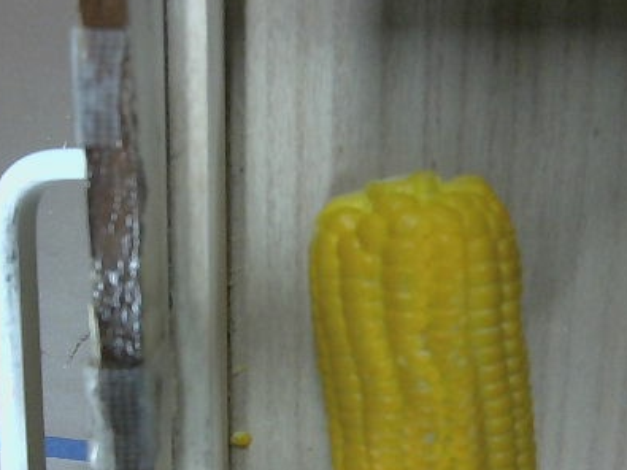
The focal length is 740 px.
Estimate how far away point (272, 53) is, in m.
0.198
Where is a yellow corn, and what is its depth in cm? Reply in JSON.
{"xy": [416, 261], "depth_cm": 16.8}
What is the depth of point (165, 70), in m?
0.153
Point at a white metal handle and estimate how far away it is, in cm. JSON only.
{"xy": [38, 170], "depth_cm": 17.0}
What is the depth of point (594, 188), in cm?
20.7
